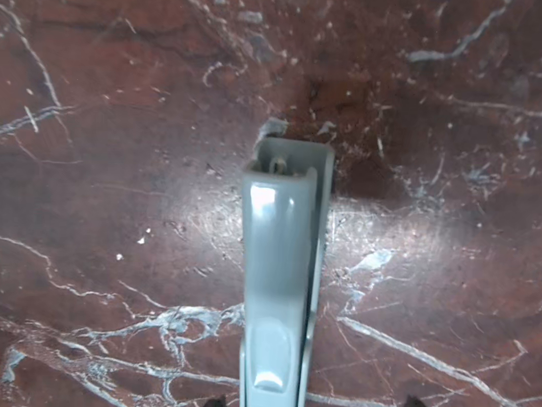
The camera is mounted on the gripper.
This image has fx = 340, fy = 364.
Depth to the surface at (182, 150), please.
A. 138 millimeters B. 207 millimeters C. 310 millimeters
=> A.
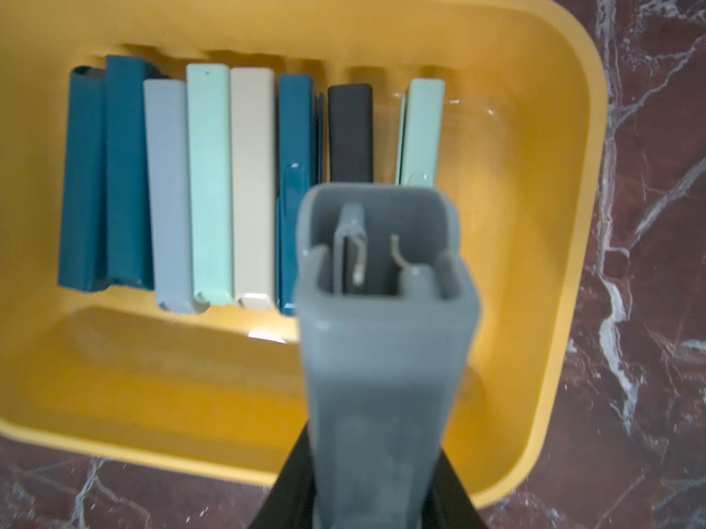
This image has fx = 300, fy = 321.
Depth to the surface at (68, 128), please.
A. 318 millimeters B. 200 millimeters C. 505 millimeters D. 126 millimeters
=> B.
